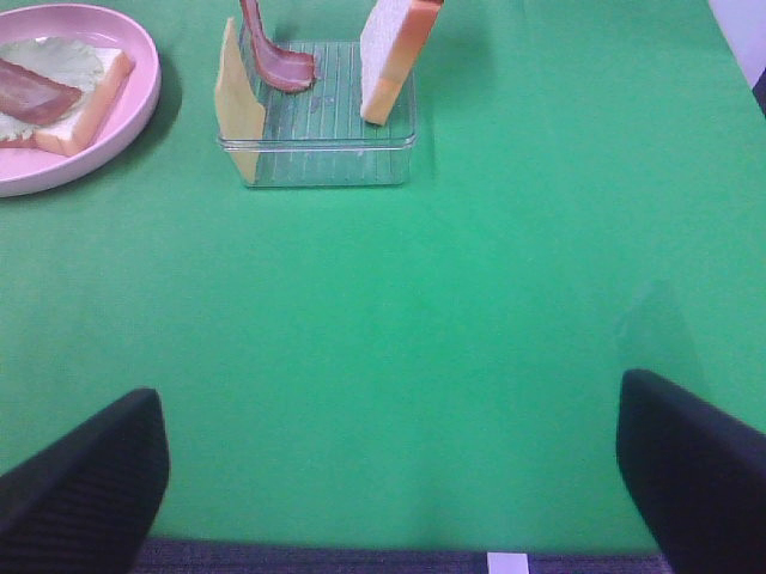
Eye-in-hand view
Input: Would the bacon strip at <32, 98> be in the half of this photo touching the neighbouring image if the neighbour went on the left?
Output: Yes.
Input: Is a rightward sweep from the image centre the one that risks meeting the pink plate at <28, 170>?
Output: No.
